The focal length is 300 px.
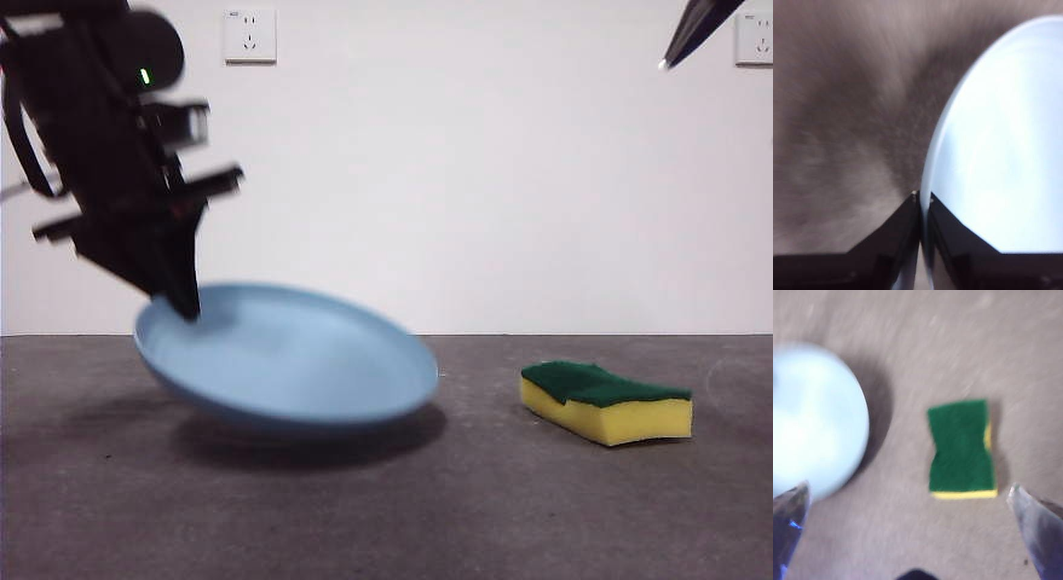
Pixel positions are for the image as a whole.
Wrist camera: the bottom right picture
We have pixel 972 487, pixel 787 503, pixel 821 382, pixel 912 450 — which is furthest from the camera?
pixel 821 382

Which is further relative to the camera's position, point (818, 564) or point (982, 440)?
point (818, 564)

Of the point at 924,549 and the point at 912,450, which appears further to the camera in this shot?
the point at 912,450

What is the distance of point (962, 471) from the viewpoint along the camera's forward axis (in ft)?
1.009

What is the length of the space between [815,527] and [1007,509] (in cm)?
22.9

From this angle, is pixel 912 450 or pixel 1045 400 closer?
pixel 1045 400

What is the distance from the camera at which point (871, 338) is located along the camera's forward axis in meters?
0.454

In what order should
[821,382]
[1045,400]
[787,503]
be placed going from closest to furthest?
[787,503] < [1045,400] < [821,382]

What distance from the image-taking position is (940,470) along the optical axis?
1.040 ft

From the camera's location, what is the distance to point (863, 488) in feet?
1.218

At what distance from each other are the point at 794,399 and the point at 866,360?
12.0 cm

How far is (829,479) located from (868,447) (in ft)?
0.205

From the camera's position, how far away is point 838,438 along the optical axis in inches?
15.80

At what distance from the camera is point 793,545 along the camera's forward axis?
11.6 centimetres

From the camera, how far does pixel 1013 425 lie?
0.336m

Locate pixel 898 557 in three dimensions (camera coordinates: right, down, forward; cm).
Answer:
(-2.1, 13.1, 32.8)

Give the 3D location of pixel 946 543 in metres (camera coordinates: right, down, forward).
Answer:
(0.030, 0.112, 0.316)

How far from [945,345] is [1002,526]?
23.6cm

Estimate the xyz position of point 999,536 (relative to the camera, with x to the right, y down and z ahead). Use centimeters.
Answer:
(8.0, 9.9, 30.2)

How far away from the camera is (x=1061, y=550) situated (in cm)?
10.0

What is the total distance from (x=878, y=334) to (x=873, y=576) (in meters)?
0.326

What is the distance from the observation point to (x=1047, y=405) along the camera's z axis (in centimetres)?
33.1

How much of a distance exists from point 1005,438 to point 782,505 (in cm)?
27.0
